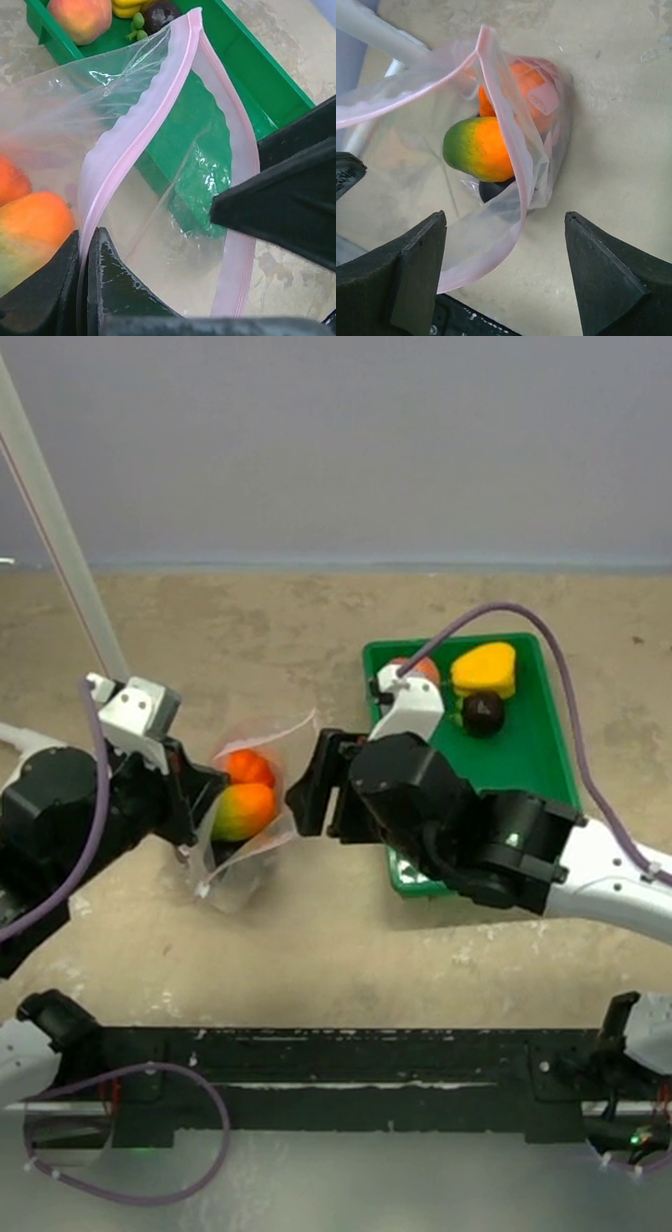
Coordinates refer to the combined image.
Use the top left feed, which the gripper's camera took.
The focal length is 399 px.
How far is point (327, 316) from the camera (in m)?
0.457
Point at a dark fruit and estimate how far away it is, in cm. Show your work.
Pixel: (161, 13)
Edges: (144, 23), (173, 3)
Size in the image = √((173 - 144)² + (23 - 3)²) = 35 px
Actual size ≈ 4.6 cm
Depth = focal length · actual size / size in the image = 399 · 4.6 / 35 = 52.4 cm
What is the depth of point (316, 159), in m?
0.148
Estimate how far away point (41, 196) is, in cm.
27.6
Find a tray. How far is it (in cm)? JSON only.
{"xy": [259, 72], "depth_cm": 53.3}
